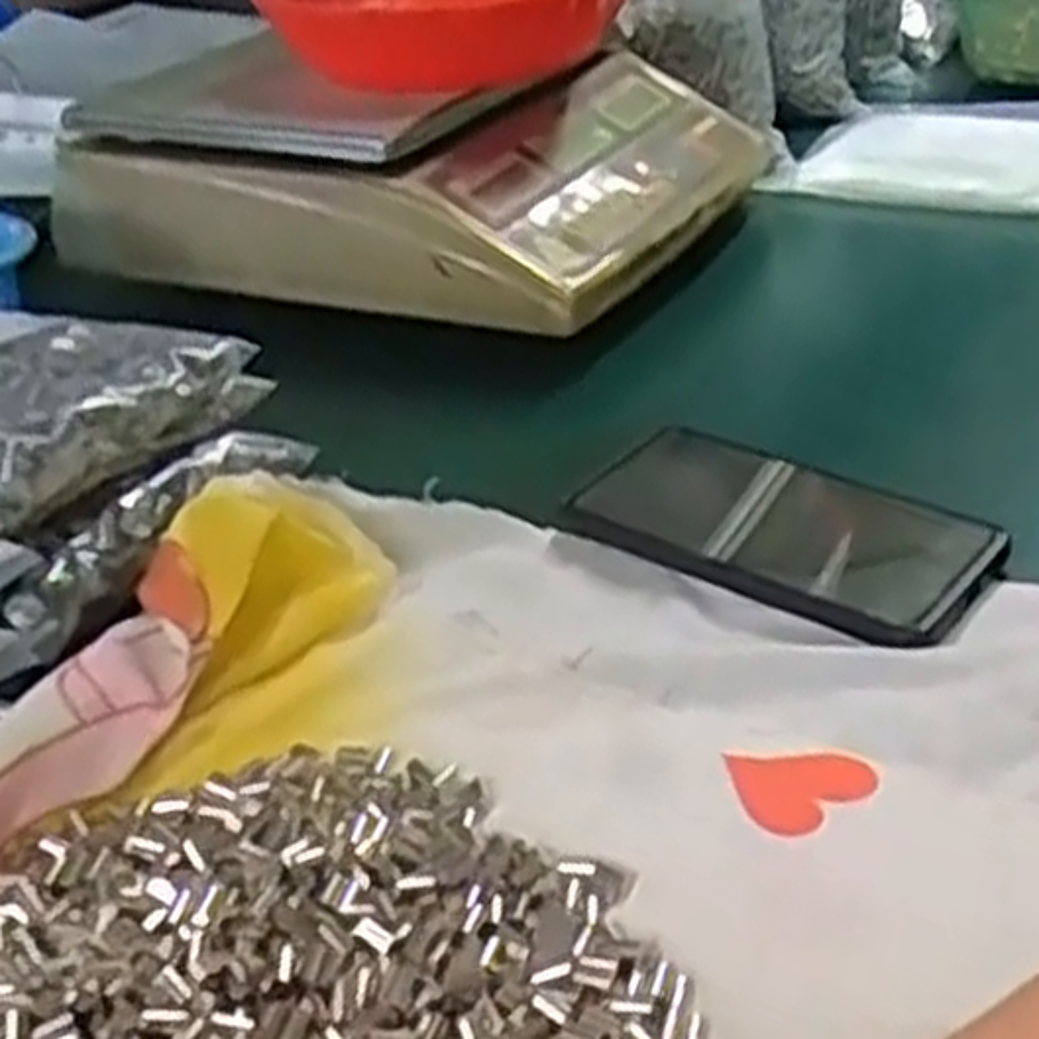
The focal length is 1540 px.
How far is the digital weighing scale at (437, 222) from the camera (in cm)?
89.2
